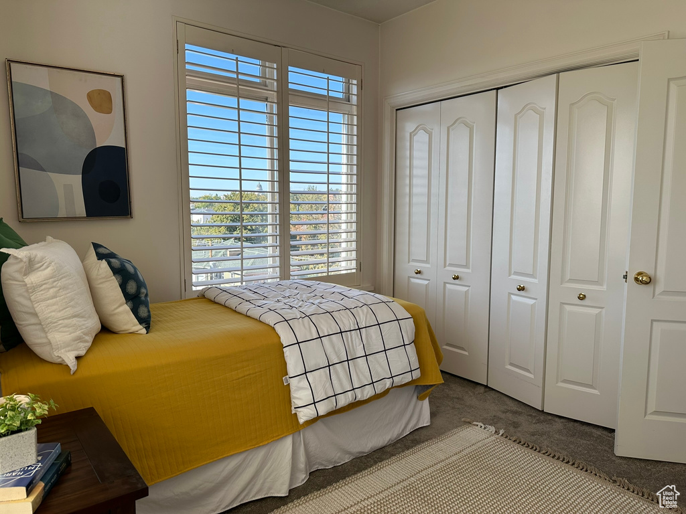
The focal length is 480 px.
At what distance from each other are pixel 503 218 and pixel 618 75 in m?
0.97

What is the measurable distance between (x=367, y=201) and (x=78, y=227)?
79.1 inches

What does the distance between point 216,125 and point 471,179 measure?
1.66m

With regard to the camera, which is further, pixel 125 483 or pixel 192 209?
pixel 192 209

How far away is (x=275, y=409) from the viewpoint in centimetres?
192

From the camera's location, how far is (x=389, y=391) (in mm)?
2326

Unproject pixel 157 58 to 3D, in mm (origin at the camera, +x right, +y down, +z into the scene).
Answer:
(-1033, -1104, 2680)

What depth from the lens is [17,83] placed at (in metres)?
2.27

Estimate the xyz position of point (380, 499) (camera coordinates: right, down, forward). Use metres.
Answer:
(0.15, 0.99, 1.97)

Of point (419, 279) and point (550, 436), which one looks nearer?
point (550, 436)

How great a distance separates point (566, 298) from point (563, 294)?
0.08 feet

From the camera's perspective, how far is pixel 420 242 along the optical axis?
11.6ft

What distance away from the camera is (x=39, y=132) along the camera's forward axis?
7.68ft

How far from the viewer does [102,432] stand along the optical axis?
1.28 meters

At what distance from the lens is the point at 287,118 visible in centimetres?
321

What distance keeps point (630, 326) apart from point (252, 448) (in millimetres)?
1803

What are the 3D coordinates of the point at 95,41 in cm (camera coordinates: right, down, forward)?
(-128, -111, 248)

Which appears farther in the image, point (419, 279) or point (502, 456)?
point (419, 279)

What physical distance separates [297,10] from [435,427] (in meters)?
2.77

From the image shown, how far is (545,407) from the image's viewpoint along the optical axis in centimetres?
283

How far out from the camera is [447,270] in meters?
3.38

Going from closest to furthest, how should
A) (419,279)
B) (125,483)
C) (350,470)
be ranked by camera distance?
(125,483) → (350,470) → (419,279)

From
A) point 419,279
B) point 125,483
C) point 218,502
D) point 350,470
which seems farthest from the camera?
point 419,279
